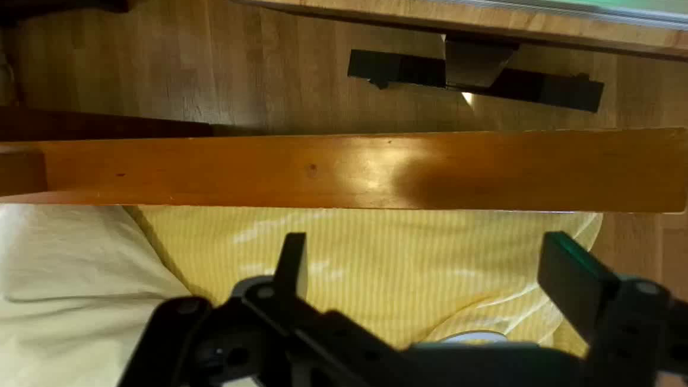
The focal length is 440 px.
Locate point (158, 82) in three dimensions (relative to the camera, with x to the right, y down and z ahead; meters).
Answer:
(-0.632, -0.380, 1.488)

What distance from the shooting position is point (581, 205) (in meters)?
0.321

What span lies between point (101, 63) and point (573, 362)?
1.772 metres

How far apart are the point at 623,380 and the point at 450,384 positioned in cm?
3.0

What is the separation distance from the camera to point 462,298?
1.484 ft

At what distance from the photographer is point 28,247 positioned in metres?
0.450

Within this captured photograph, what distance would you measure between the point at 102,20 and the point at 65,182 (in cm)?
133.8

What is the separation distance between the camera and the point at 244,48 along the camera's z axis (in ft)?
4.573

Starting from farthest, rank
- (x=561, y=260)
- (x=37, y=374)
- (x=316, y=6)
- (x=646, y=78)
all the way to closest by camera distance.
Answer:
(x=646, y=78) → (x=316, y=6) → (x=37, y=374) → (x=561, y=260)

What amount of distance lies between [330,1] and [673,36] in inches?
13.21

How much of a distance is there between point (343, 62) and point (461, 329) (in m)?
1.023

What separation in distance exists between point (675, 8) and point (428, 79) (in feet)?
2.762

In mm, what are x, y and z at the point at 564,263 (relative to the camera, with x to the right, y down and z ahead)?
(72, 23, 143)

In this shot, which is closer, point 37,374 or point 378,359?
point 378,359

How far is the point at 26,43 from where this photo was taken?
1.603 metres

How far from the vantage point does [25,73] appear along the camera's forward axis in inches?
63.76

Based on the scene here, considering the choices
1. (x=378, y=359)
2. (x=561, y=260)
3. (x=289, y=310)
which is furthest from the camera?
(x=561, y=260)

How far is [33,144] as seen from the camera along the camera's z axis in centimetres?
44.5

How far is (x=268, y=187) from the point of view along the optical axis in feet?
1.292

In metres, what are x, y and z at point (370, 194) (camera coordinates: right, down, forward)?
(0.022, 0.001, 0.371)

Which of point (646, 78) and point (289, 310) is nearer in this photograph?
point (289, 310)

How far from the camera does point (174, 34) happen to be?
1.453 metres

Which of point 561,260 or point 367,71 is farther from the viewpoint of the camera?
point 367,71
